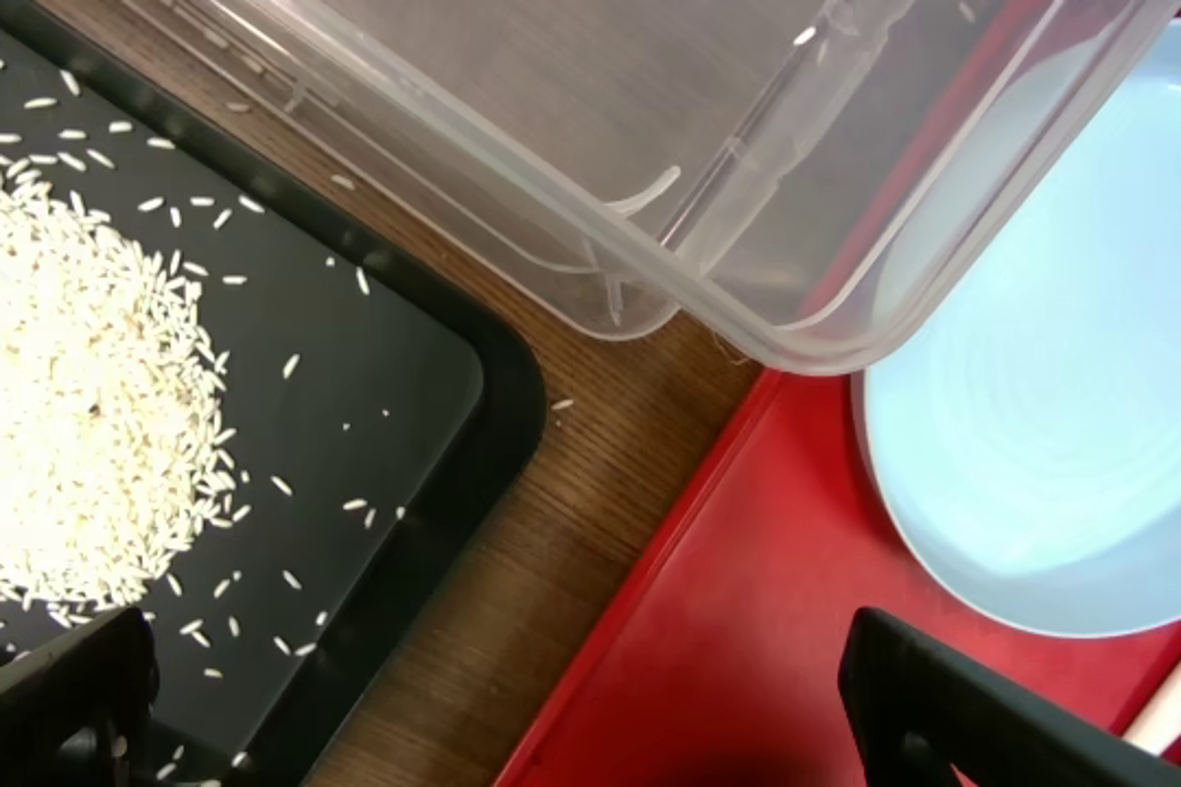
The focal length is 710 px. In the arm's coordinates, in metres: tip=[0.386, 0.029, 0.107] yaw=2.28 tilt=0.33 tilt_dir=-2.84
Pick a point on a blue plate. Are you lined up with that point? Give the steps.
Blue plate: pixel (1059, 438)
Where the gripper would land: (447, 451)
Error right in the image ≈ 0.201 m
Error up in the image ≈ 0.001 m
Image right, in the arm's axes = (cos(yaw), sin(yaw)) = (cos(2.28), sin(2.28)) = (-0.651, 0.759)
Image up, in the arm's axes = (-sin(yaw), cos(yaw)) = (-0.759, -0.651)
Move = error right × image right + error up × image up = 0.201 × (-0.651, 0.759) + 0.001 × (-0.759, -0.651) = (-0.132, 0.152) m
New position = tip + move = (0.386, 0.029) + (-0.132, 0.152) = (0.254, 0.181) m
Length of the move = √((-0.132)² + 0.152²) = 0.201 m
Lined up (within 0.02 m)? 0.201 ≥ 0.02, so no
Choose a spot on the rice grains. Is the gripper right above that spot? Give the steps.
Rice grains: pixel (1, 374)
Where the gripper would land: (447, 451)
Error right in the image ≈ -0.117 m
Error up in the image ≈ 0.024 m
Image right, in the arm's axes = (cos(yaw), sin(yaw)) = (cos(2.28), sin(2.28)) = (-0.651, 0.759)
Image up, in the arm's axes = (-sin(yaw), cos(yaw)) = (-0.759, -0.651)
Move = error right × image right + error up × image up = -0.117 × (-0.651, 0.759) + 0.024 × (-0.759, -0.651) = (0.058, -0.104) m
New position = tip + move = (0.386, 0.029) + (0.058, -0.104) = (0.444, -0.075) m
Length of the move = √(0.058² + (-0.104)²) = 0.119 m
Lined up (within 0.02 m)? 0.119 ≥ 0.02, so no
